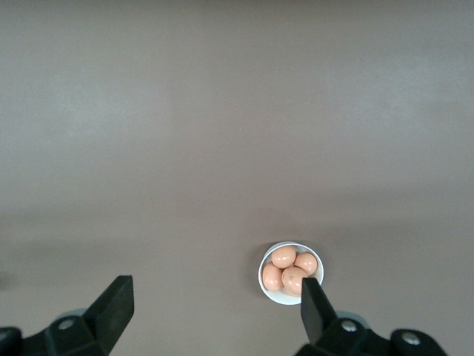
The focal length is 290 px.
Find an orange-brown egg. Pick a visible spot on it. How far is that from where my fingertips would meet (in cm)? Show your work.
Where the fingertips would meet: pixel (219, 283), depth: about 16.4 cm
Orange-brown egg: pixel (270, 274), depth: about 51.6 cm
Ahead = object depth - fingertip depth = 51.6 - 16.4 = 35.2 cm
Right of the fingertips: about 6.8 cm
Down from the fingertips: about 11.1 cm
Distance = sqrt(ahead^2 + right^2 + down^2) = sqrt(35.2^2 + 6.8^2 + 11.1^2) = 37.5 cm
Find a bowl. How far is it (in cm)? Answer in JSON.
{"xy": [280, 297], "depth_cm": 52.3}
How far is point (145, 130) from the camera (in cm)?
52.4
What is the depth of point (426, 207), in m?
0.554
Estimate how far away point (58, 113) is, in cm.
51.7
